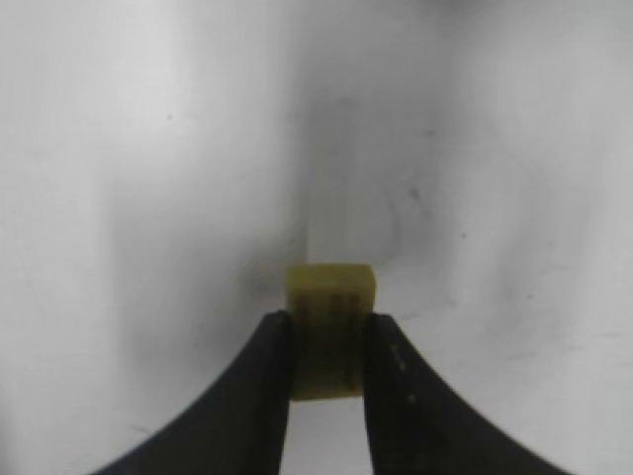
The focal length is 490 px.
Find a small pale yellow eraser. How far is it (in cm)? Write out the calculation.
Pixel: (330, 297)
Edge pixels: (330, 264), (330, 397)
Span in the image = 397 − 264 = 133 px
Physical span ≈ 3.5 cm
Depth = focal length × physical span / span in the image = 490 × 3.5 / 133 = 12.9 cm
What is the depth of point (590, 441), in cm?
20.0
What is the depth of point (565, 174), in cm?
15.5
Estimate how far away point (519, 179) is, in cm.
15.5
